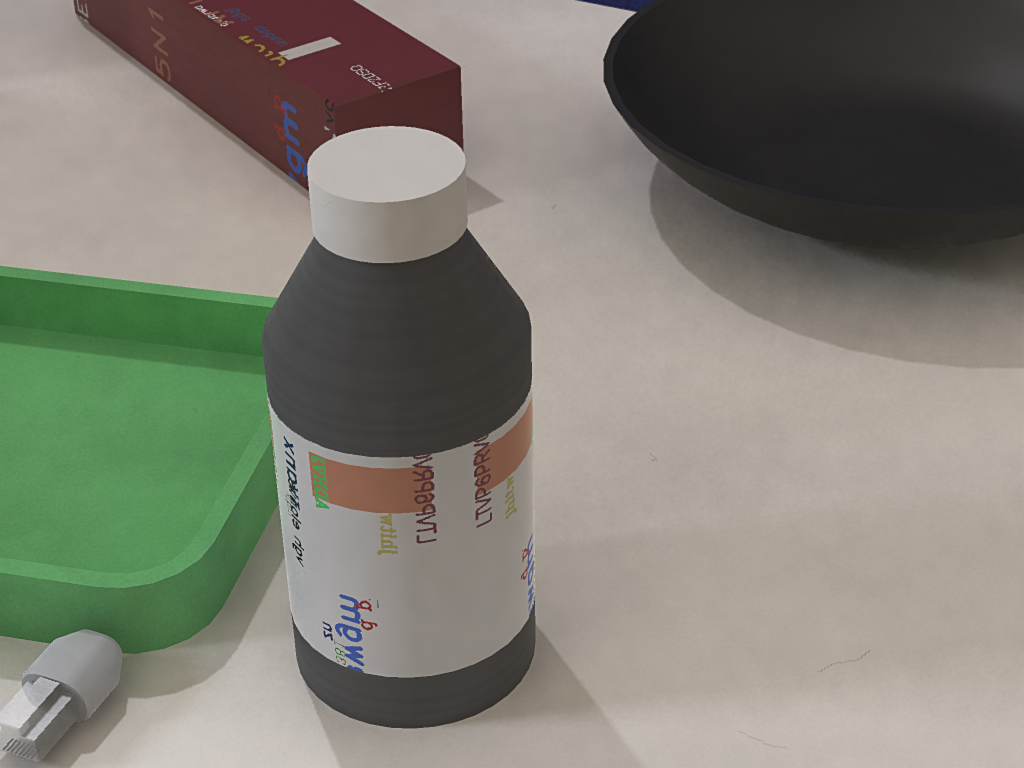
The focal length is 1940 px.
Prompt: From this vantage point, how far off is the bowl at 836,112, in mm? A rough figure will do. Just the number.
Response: 636

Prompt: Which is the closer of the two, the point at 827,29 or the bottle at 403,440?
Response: bottle at 403,440

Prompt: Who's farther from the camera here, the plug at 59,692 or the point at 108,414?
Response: point at 108,414

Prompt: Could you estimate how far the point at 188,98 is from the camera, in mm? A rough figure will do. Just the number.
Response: 659

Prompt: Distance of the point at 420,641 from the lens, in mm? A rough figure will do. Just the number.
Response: 401

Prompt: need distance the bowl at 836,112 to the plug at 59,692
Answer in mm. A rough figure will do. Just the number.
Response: 339

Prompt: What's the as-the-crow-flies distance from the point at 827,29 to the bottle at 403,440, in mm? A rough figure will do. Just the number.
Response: 339

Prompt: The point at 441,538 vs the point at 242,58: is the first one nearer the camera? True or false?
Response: true

